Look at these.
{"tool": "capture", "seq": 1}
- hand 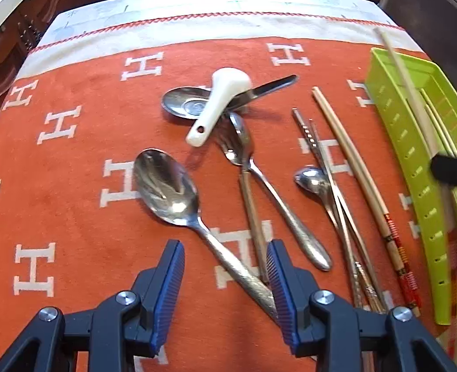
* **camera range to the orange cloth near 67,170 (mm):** 215
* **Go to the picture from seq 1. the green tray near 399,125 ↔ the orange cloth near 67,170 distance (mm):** 320
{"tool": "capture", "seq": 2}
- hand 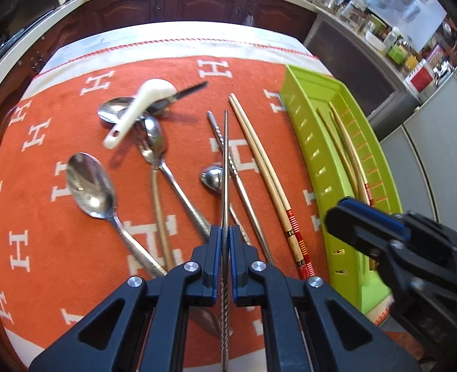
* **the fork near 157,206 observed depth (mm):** 143
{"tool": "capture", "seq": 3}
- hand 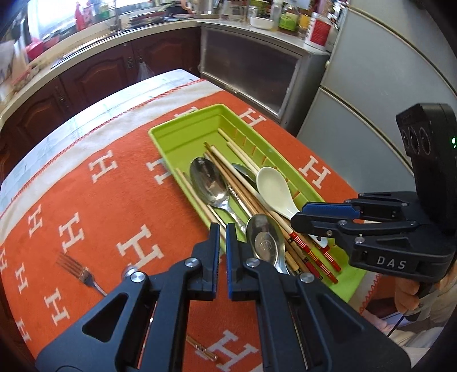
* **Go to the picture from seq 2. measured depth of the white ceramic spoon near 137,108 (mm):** 147
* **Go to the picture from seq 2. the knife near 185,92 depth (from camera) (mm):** 159
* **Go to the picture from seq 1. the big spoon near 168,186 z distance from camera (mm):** 194
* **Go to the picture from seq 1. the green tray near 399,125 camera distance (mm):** 224
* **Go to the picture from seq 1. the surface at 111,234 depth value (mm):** 193
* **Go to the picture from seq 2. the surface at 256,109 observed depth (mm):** 213
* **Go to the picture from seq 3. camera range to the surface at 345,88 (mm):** 415
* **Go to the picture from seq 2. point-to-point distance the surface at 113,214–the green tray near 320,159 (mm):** 199
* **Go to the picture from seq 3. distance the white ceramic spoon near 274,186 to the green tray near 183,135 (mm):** 146
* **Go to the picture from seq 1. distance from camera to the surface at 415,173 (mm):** 206
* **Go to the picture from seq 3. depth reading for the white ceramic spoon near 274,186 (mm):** 200
